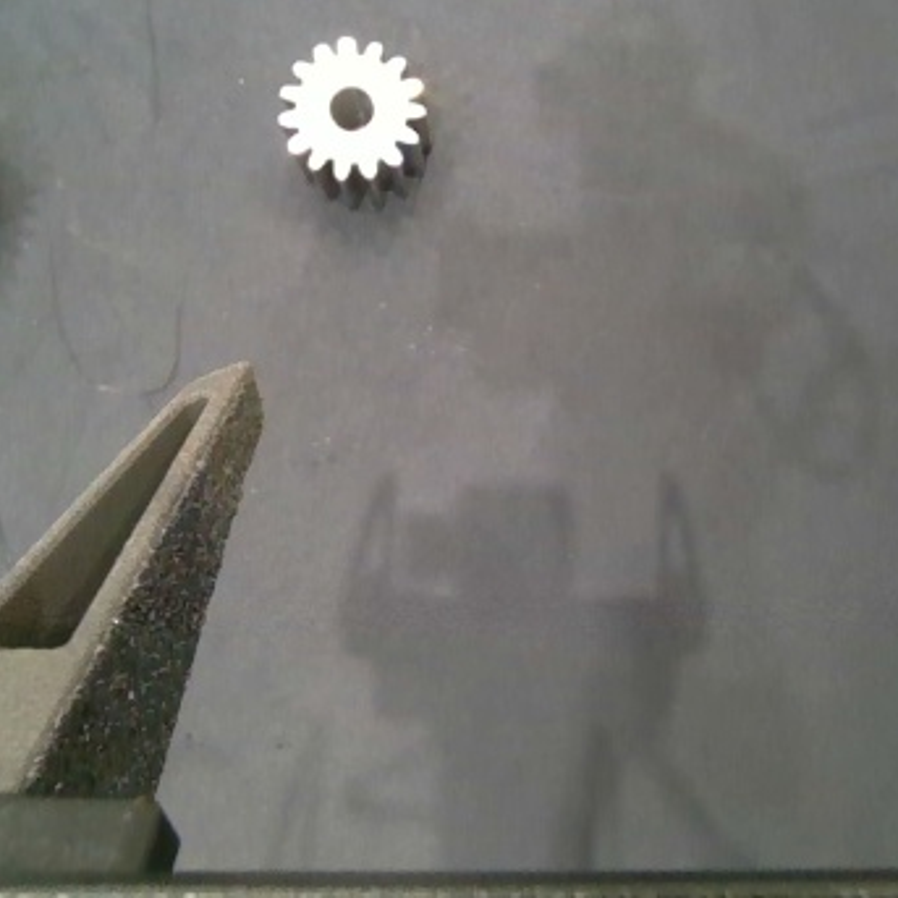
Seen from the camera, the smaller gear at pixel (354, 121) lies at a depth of 0.303 meters.
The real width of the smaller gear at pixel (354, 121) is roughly 0.049 meters.
